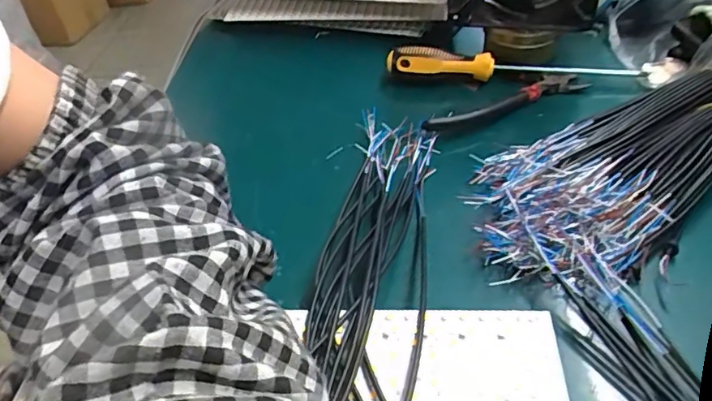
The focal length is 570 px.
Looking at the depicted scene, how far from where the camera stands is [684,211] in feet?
1.087

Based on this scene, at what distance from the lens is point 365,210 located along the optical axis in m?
0.357

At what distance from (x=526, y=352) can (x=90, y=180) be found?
205 mm

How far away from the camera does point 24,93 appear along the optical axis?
24.3 centimetres

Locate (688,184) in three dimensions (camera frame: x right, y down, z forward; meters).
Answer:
(0.195, -0.009, 0.335)

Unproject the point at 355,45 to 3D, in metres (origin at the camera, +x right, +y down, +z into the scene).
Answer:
(0.000, -0.150, 0.554)

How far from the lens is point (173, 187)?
24.9 centimetres

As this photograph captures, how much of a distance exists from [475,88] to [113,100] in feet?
1.009

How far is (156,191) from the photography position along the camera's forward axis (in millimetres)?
242

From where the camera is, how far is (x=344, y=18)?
0.547m

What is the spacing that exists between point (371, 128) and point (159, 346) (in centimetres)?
28.3

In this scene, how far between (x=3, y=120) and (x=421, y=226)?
22.8 cm

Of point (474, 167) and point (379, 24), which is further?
point (379, 24)

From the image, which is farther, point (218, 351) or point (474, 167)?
point (474, 167)

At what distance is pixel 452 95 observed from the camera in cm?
47.7

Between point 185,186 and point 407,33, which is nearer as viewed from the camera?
point 185,186

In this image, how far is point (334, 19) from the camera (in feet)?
1.811

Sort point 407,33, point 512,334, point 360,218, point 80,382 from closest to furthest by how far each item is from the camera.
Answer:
1. point 80,382
2. point 512,334
3. point 360,218
4. point 407,33

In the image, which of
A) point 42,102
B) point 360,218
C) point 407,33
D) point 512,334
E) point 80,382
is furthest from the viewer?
point 407,33

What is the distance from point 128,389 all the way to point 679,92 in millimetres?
381

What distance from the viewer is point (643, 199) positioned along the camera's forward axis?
1.071 ft

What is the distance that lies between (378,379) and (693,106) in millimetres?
278

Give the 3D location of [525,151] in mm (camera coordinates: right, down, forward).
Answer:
(113, -33, 380)
